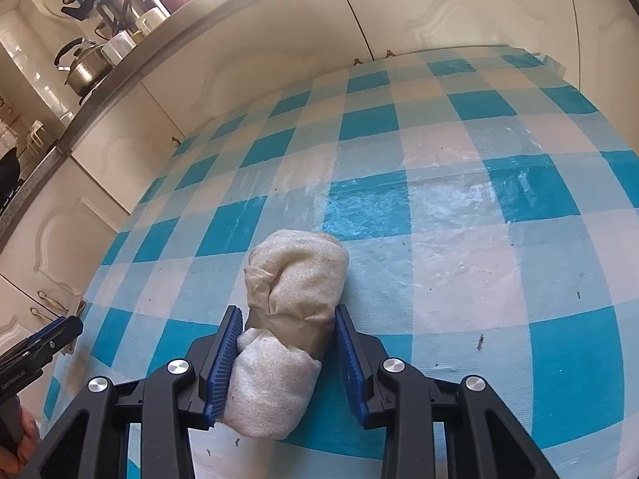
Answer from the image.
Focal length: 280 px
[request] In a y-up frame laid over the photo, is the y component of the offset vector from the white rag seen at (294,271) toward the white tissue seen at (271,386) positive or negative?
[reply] negative
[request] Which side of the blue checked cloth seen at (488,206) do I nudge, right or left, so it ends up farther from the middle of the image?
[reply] left
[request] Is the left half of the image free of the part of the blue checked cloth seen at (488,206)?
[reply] yes
